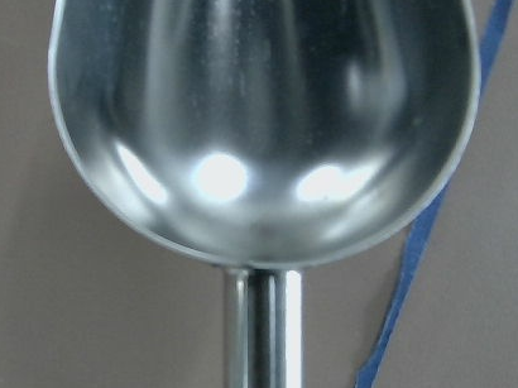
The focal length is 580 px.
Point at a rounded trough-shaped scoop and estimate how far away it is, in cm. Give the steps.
Position in the image: (263, 104)
Opposite edges: (53, 107), (474, 107)
Size in pixels = 474 - 53 = 421 px
Physical size ≈ 11.4 cm
Distance = focal length · physical size / size in pixels = 580 · 11.4 / 421 = 15.7 cm
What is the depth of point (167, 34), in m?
0.168
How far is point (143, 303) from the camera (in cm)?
29.4
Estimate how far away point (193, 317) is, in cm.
29.4
